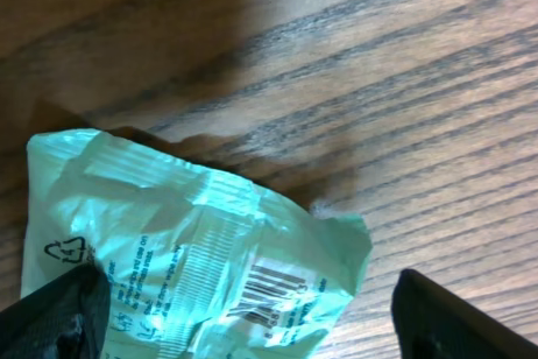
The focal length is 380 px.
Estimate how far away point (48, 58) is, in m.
0.078
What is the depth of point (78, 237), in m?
0.080
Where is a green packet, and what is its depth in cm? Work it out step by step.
Location: (235, 273)
Endpoints: (30, 222), (335, 321)
Apparent span = sqrt((335 - 30)**2 + (321 - 222)**2) = 321 px
Physical span ~ 7.6 cm
Depth = focal length * physical span / apparent span = 380 * 7.6 / 321 = 9.0 cm
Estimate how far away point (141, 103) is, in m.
0.086
